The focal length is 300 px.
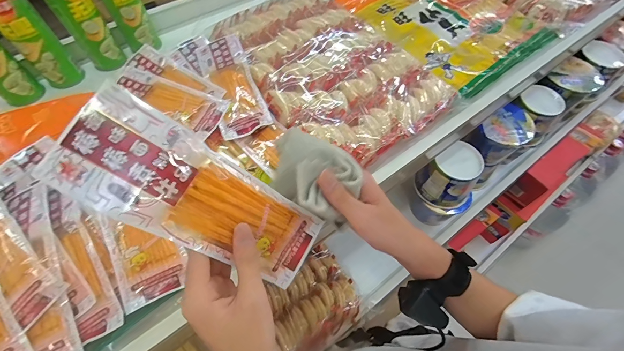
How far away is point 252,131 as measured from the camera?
48.0 cm

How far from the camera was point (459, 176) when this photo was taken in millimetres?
607

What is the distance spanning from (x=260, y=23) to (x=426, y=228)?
0.623 meters

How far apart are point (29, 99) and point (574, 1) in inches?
46.99

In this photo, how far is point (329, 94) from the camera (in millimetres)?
527

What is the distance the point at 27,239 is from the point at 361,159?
434 millimetres

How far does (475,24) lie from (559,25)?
0.187 meters

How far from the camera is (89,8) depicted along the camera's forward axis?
0.563 meters

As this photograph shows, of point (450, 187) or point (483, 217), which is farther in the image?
point (483, 217)

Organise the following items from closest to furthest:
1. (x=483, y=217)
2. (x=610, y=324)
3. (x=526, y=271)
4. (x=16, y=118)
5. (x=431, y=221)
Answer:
(x=610, y=324) → (x=16, y=118) → (x=431, y=221) → (x=483, y=217) → (x=526, y=271)

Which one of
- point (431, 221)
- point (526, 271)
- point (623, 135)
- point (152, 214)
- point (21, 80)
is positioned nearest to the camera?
point (152, 214)

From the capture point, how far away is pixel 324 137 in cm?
47.5

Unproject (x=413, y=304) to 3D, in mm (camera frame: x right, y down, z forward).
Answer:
(119, 150, 343)

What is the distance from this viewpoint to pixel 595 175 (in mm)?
1385

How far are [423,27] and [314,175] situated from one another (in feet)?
1.778

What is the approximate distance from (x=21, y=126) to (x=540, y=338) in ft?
2.615

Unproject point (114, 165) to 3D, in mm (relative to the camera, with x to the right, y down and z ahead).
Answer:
(-143, -7, 220)

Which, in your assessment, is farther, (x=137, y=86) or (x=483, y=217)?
(x=483, y=217)

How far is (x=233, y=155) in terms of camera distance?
49.0 centimetres

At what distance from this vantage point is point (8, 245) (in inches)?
13.69

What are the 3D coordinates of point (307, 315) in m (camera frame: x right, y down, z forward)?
(-0.009, 0.277, 0.589)

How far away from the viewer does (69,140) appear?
8.45 inches

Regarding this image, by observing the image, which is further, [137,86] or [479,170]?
[479,170]
